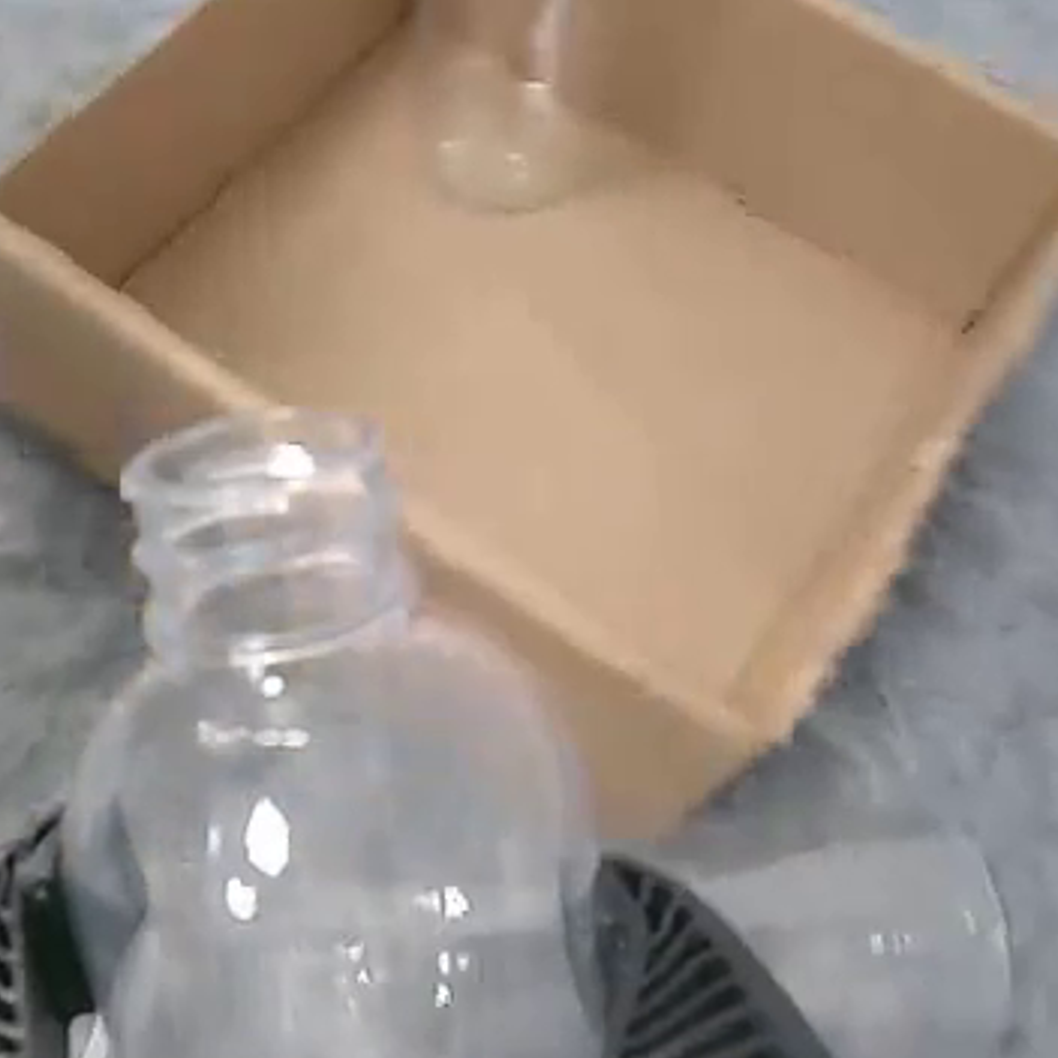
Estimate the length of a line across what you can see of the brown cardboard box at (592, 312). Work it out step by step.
Real size ≈ 16.6 cm
Endpoints: (179, 28), (912, 532)
Size in the image = √((912 - 179)² + (532 - 28)²) = 890 px
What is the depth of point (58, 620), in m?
0.254
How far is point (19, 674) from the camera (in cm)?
25.0
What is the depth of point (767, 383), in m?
0.286
